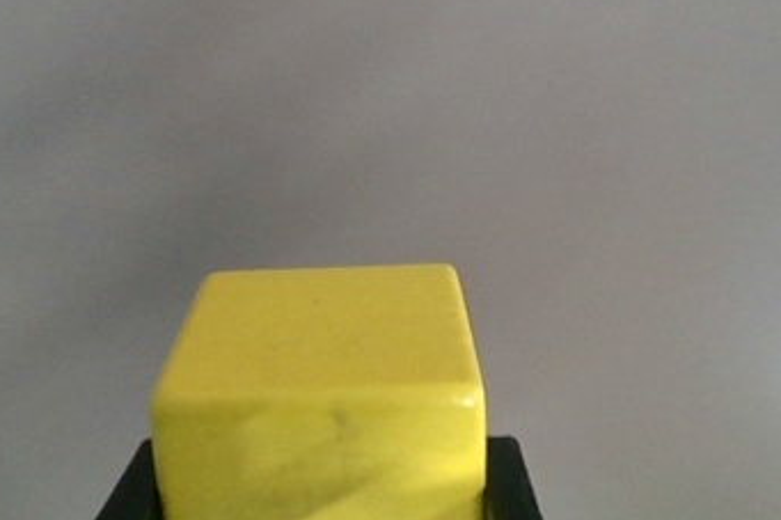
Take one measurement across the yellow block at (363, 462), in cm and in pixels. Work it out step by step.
Physical span ≈ 5.0 cm
Endpoints: (158, 469), (483, 458)
Span in the image = √((483 − 158)² + (469 − 458)²) = 325 px
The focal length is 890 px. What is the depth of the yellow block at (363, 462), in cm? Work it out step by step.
Distance from the camera = focal length × physical span ÷ span in the image = 890 × 5.0 ÷ 325 = 13.7 cm
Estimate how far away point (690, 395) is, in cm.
45.0
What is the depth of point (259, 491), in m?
0.14
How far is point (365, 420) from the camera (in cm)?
13.4
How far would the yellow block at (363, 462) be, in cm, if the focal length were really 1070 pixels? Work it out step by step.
Distance from the camera = focal length × physical span ÷ span in the image = 1070 × 5.0 ÷ 325 = 16.5 cm
